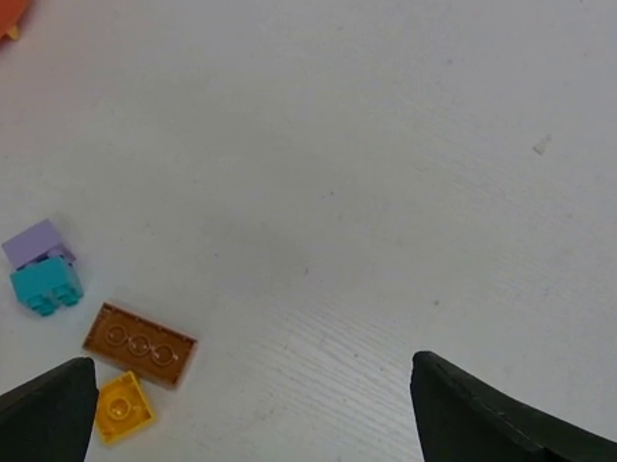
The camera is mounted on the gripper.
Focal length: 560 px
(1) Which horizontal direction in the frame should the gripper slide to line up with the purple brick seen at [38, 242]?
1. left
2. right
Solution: 1
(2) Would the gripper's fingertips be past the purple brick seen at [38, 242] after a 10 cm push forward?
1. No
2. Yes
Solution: 1
